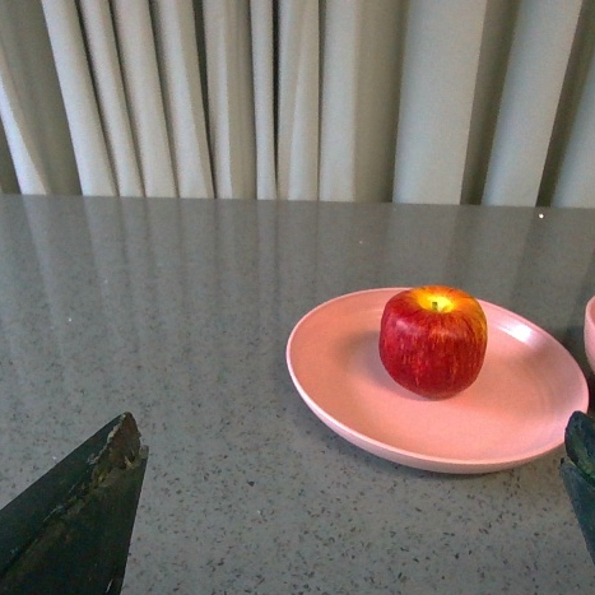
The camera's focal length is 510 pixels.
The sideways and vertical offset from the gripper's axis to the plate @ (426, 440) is 6.9 centimeters right and 15.0 centimeters down.
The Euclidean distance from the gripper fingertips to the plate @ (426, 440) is 22.3 centimeters.
